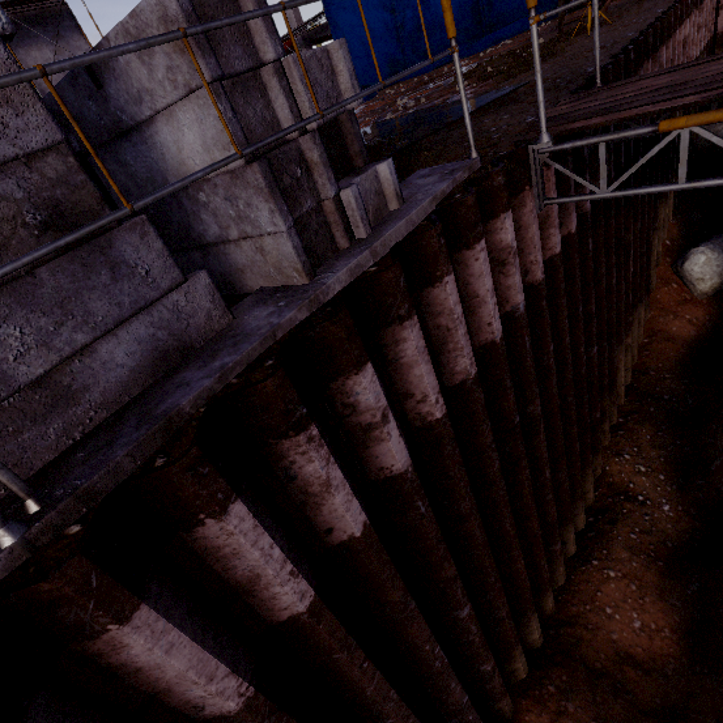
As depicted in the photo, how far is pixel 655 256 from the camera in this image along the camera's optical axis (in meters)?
8.48

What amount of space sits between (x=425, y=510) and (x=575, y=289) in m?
3.45

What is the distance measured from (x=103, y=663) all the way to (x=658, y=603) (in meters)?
7.40

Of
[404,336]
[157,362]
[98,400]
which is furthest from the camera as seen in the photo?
[404,336]

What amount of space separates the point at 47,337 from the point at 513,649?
233 inches

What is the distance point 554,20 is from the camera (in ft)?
48.5

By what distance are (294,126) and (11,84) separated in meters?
1.23

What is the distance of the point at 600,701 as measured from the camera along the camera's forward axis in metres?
5.51

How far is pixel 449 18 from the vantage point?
3072 mm

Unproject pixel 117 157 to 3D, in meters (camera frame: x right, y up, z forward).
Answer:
(-1.60, 1.34, 2.70)

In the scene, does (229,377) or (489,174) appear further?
(489,174)

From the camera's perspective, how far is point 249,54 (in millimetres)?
2149

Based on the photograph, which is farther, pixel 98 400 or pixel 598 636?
pixel 598 636

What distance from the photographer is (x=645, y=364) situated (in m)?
8.39

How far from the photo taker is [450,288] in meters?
2.90

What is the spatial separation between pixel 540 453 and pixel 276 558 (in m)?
3.80

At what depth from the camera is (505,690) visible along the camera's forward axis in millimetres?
5089

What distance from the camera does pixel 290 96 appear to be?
241 cm

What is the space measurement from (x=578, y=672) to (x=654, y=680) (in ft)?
3.25

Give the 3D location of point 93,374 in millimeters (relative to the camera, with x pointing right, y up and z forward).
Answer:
(-1279, -61, 1960)

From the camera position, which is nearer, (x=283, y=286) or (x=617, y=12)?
(x=283, y=286)

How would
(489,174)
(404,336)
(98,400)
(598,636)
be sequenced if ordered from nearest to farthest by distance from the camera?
(98,400)
(404,336)
(489,174)
(598,636)

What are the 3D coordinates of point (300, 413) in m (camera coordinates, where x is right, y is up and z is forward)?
(-0.30, -0.25, 2.03)
